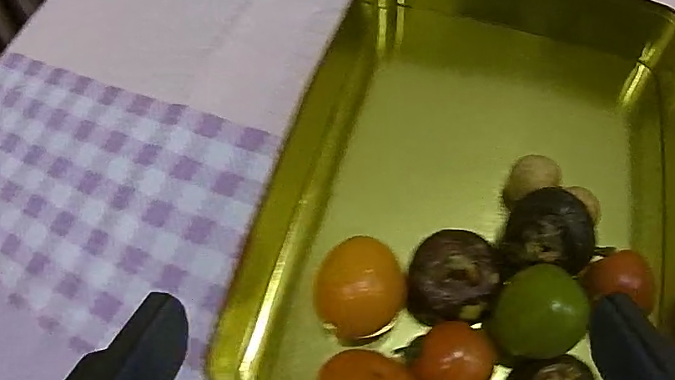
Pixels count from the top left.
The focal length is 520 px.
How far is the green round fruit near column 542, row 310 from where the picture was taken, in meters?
0.176 meters.
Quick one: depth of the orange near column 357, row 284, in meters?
0.187 meters.
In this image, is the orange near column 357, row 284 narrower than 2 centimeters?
No.
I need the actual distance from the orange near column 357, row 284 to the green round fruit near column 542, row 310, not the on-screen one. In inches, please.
2.7 inches.
